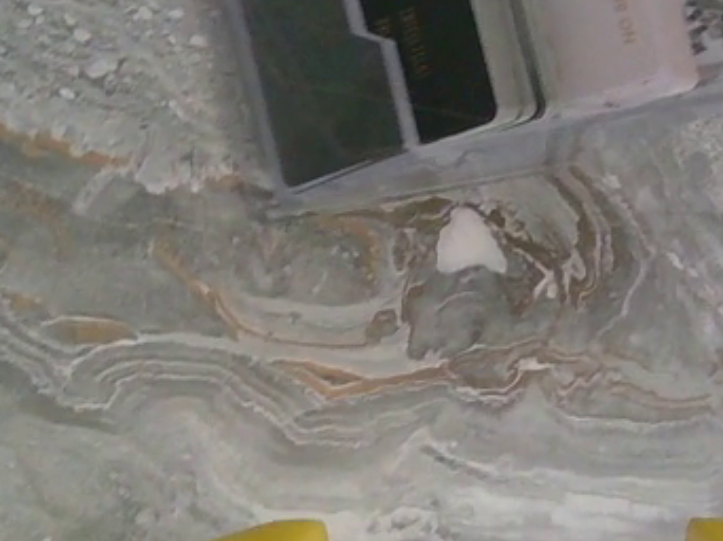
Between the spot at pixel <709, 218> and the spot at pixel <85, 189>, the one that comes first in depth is the spot at pixel <85, 189>.
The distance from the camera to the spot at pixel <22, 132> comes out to 17.7 centimetres.
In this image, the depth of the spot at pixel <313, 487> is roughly 19.2 centimetres.
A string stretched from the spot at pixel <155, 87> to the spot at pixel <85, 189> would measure 2.7 centimetres.
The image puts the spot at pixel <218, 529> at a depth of 18.2 centimetres.
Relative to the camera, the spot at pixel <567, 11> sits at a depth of 16.7 centimetres.
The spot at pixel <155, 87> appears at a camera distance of 18.9 centimetres.
